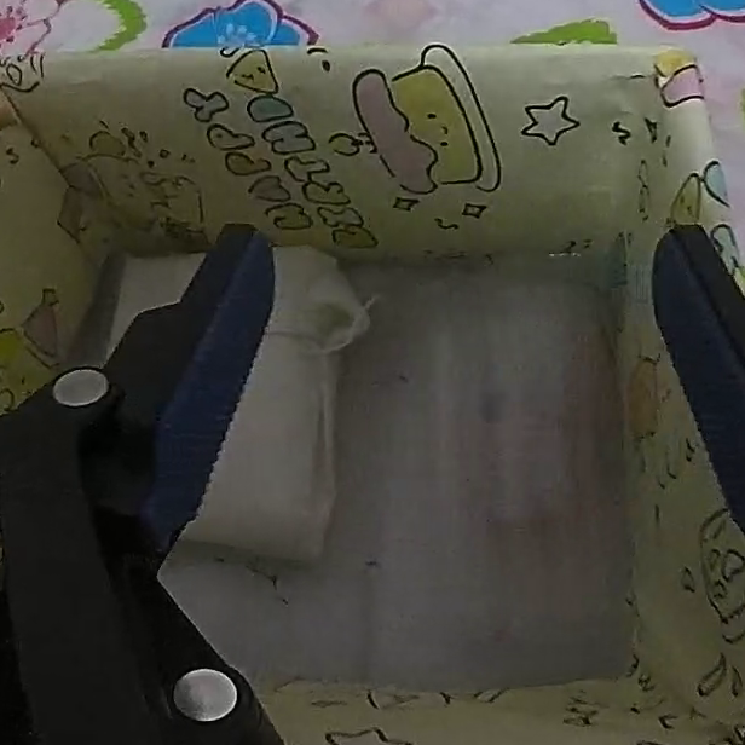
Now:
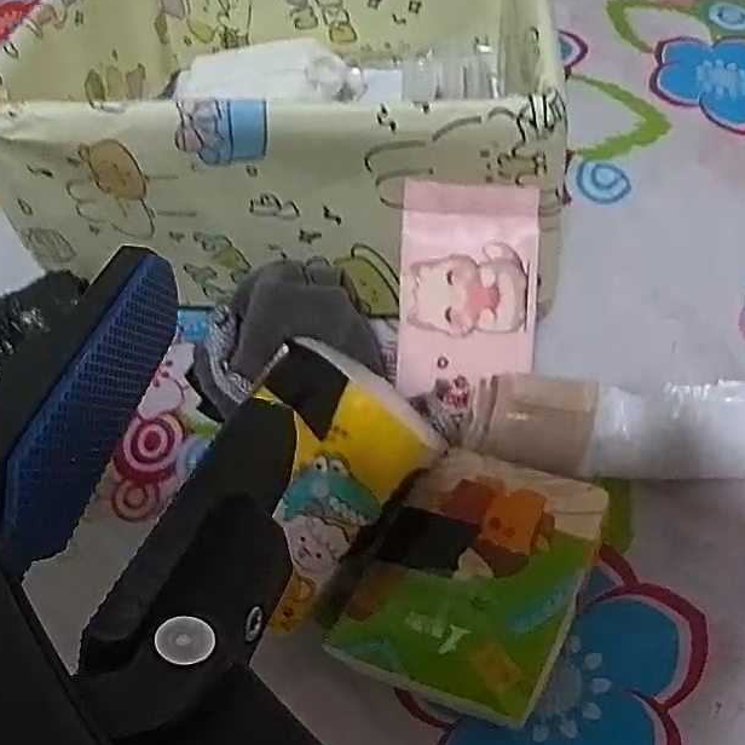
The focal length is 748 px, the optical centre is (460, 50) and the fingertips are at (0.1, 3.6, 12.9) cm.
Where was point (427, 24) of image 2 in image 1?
[495, 229]
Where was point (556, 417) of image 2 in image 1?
out of view
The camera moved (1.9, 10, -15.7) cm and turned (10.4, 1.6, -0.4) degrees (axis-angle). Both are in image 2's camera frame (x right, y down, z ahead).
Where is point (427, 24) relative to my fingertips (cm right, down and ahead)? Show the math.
Same point in image 1: (495, 229)
Lens distortion: small
Corrected for the turn = (495, 229) rotated by (-10.4, -1.6, 0.4) degrees = (474, 381)
Shift in y = 381 − 24 = 357 px
Pixels from centre = 381 − 50 = 331 px
Depth = (focal length × move down − pixels from centre × move ahead) ÷ shift = (748 × 10 − 331 × (-15.7)) ÷ 357 = (7480 − (-5196.7)) ÷ 357 = 12676.7 ÷ 357 = 35.5 cm
Right of the camera = (x − centre x) × depth ÷ focal length = (427 − 460) × 35.5 ÷ 748 = -1.6 cm
Down from the camera = (y − centre y) × depth ÷ focal length = (24 − 50) × 35.5 ÷ 748 = -1.2 cm
Offset = (right, down, depth) − fingertips = (-1.6, -1.2, 35.5) − (0.1, 3.6, 12.9) = (-1.7, -4.8, 22.6) cm
Is that point where the fingertips would close? no
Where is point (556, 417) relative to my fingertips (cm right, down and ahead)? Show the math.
Same point in image 1: out of view, so can't triangulate
Depth ≈ 19.1 cm
Right of the camera ≈ 2.7 cm
Down from the camera ≈ 10.3 cm
Offset = (right, down, depth) − fingertips = (2.7, 10.3, 19.1) − (0.1, 3.6, 12.9) = (2.6, 6.7, 6.2) cm
Is that point where the fingertips would close? no
